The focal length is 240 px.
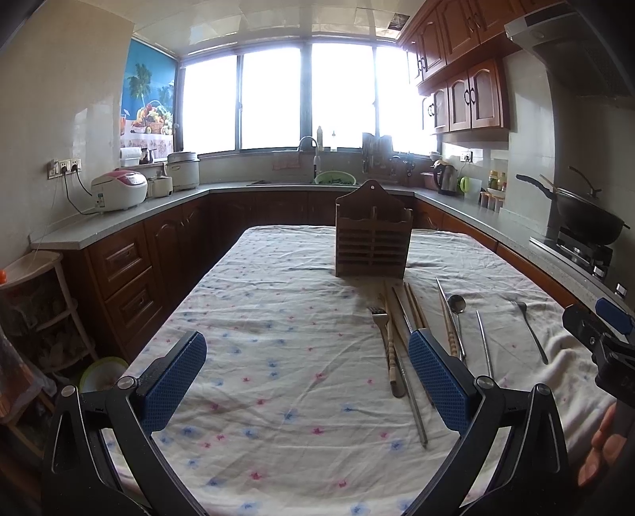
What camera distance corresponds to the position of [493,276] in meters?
0.456

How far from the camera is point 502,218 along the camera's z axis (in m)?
0.873

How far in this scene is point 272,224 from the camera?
166.2 centimetres

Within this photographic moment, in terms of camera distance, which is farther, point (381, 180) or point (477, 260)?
point (381, 180)

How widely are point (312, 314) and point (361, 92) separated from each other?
231.6 centimetres

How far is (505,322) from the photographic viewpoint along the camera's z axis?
0.995ft

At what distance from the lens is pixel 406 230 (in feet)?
1.416

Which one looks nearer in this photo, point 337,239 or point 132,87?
point 337,239

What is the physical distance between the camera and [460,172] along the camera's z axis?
1649 mm

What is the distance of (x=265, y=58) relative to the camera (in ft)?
5.885

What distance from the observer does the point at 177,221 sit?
4.121 ft

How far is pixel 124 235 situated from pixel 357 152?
6.007ft

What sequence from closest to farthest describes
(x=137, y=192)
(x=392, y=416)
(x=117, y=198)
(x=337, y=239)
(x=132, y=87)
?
(x=392, y=416) → (x=337, y=239) → (x=117, y=198) → (x=137, y=192) → (x=132, y=87)

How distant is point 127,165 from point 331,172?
1.567m

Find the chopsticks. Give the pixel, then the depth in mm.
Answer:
[412,305], 368 mm

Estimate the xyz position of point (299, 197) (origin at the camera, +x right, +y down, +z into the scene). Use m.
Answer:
(-0.040, -0.413, 1.574)

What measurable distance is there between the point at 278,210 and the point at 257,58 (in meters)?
1.710

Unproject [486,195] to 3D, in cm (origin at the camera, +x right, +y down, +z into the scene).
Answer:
(104.6, -37.7, 109.4)
